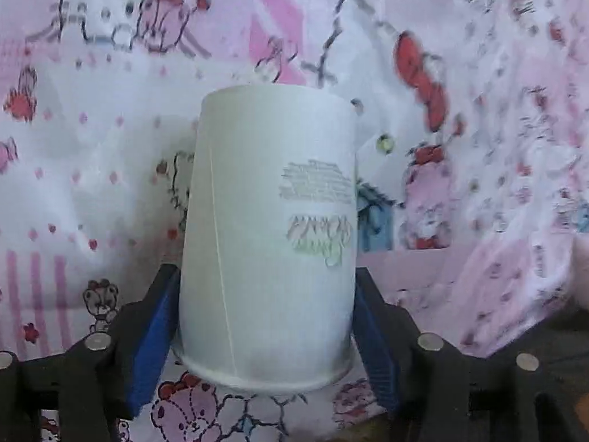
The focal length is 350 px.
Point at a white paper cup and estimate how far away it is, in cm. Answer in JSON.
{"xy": [268, 265], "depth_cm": 8.8}
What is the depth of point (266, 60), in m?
0.15
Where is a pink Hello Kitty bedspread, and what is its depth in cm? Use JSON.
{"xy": [41, 4], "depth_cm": 11.2}
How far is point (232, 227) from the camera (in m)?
0.09
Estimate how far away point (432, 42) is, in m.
0.19
